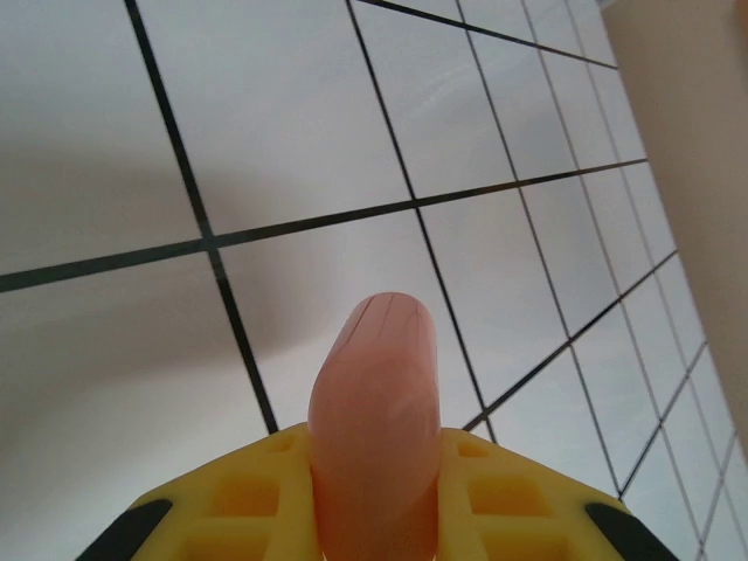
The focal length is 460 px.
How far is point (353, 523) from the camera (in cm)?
6.9
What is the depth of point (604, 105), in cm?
42.2
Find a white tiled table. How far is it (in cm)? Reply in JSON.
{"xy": [140, 140], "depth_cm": 13.2}
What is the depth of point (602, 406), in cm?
28.9
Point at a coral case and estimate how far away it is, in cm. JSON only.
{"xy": [376, 397], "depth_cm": 6.8}
